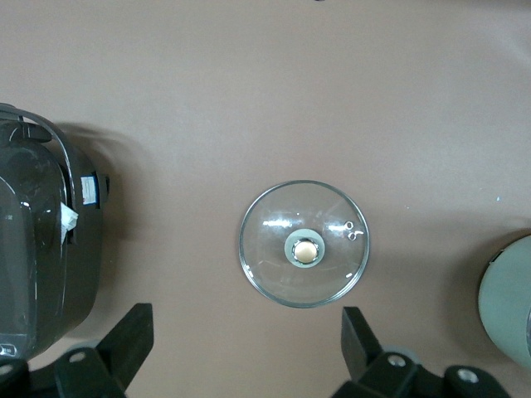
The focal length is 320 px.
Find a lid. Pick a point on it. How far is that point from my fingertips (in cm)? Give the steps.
Where the fingertips would meet: pixel (247, 324), depth ≈ 16.4 cm
Lid: pixel (304, 232), depth ≈ 56.4 cm
Ahead = object depth - fingertip depth = 56.4 - 16.4 = 40.0 cm
Right of the fingertips ≈ 7.5 cm
Down from the fingertips ≈ -1.0 cm
Straight-line distance = √(ahead² + right² + down²) = √(40.0² + 7.5² + (-1.0)²) = 40.7 cm
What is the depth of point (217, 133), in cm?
58.7
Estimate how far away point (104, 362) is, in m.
0.109
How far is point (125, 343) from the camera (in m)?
0.121
